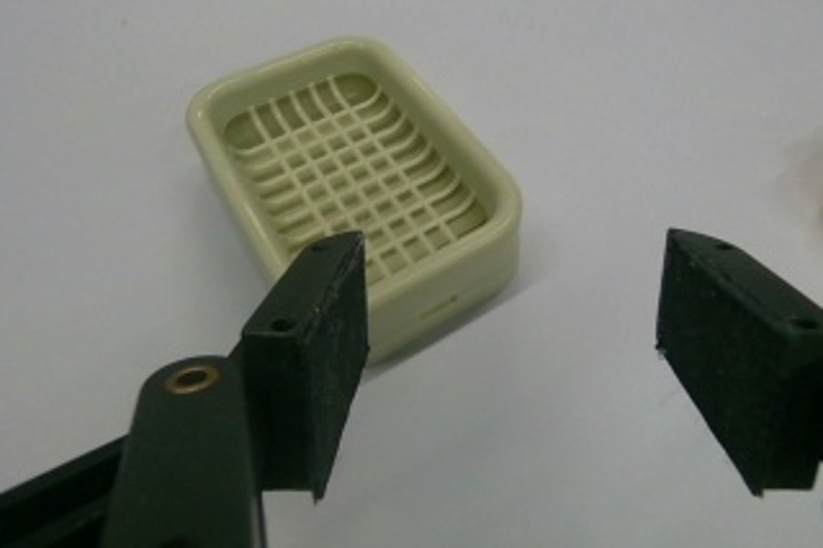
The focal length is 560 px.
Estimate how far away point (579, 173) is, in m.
0.233
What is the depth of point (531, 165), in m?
0.235
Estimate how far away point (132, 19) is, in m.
0.292
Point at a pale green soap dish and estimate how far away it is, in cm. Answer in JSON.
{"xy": [340, 153], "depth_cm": 21.4}
